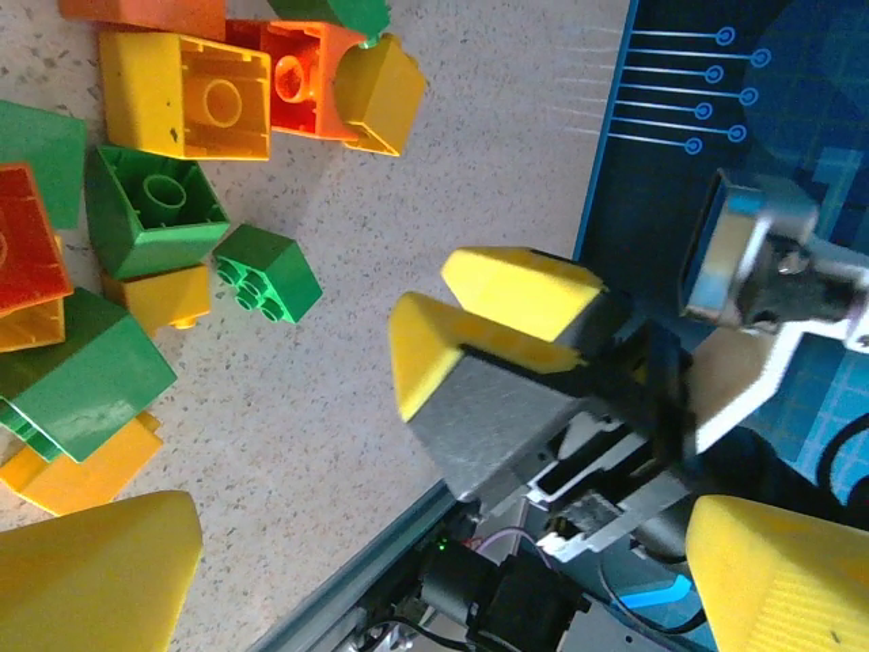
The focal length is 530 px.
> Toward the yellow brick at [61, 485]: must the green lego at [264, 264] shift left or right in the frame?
left
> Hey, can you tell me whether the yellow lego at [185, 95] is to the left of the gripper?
Yes
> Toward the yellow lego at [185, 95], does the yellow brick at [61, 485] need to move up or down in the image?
up
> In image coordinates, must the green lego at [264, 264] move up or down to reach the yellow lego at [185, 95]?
up
